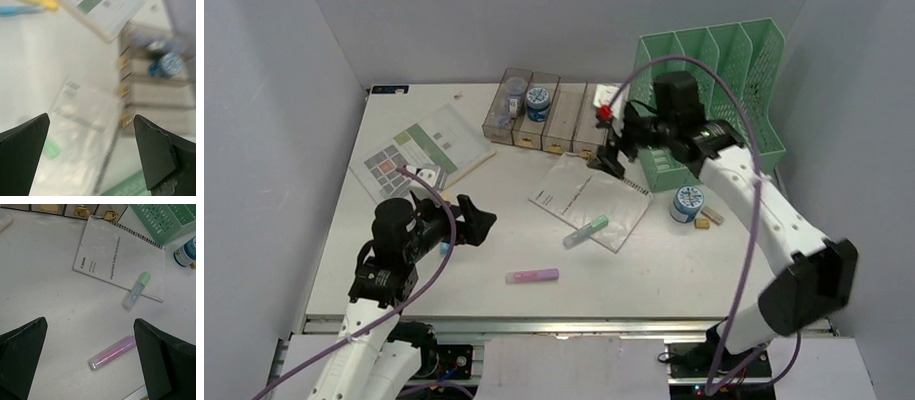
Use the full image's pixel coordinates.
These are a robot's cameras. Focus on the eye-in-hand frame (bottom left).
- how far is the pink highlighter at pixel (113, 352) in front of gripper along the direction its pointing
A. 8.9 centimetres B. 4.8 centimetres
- B
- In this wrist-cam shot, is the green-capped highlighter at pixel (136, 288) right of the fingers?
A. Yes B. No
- A
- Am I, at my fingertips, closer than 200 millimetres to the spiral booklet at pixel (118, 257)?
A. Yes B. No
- B
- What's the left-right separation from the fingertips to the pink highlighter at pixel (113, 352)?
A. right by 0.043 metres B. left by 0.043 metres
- A
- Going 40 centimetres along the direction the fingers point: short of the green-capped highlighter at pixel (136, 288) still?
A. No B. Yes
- A
